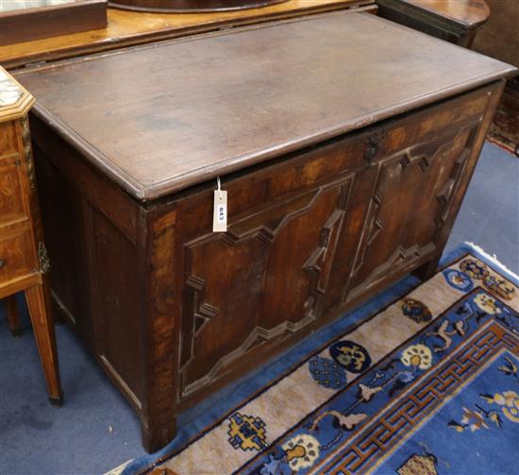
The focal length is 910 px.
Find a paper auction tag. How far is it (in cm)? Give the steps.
Location: (220, 212)
Opposite edges: (219, 231), (221, 190)
Size in pixels = sqrt((221 - 219)**2 + (231 - 190)**2) = 41 px
Actual size ~ 10.0 cm
Depth = focal length * actual size / size in pixels = 910 * 10.0 / 41 = 222.0 cm
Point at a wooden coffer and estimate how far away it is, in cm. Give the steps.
Location: (261, 256)
Opposite edges: (69, 316), (473, 165)
Size in pixels = sqrt((473 - 69)**2 + (316 - 165)**2) = 431 px
Actual size ~ 117.4 cm
Depth = focal length * actual size / size in pixels = 910 * 117.4 / 431 = 247.9 cm
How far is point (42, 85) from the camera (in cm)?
232.5
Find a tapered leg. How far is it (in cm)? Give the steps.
Location: (45, 339)
Opposite edges: (35, 285), (58, 405)
Size in pixels = sqrt((58 - 35)**2 + (405 - 285)**2) = 122 px
Actual size ~ 33.1 cm
Depth = focal length * actual size / size in pixels = 910 * 33.1 / 122 = 246.9 cm
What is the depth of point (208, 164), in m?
2.098
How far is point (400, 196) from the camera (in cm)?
275.5
